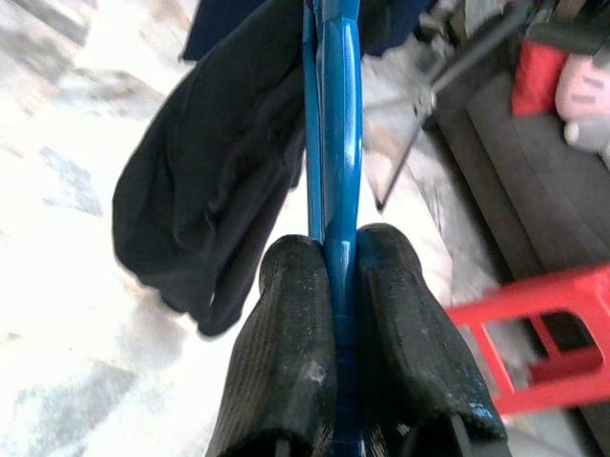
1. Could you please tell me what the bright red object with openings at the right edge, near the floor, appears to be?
A red plastic stool
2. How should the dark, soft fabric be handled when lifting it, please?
Pinch a fold of the fabric firmly and lift it slowly so that it doesn't snag on anything nearby.
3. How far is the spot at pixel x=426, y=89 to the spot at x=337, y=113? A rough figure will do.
Approx. 108 centimeters
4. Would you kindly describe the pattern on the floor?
The floor has a marble-like pattern, with irregular grey patches on a pale background.
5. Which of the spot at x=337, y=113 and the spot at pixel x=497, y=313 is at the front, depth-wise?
The spot at x=337, y=113
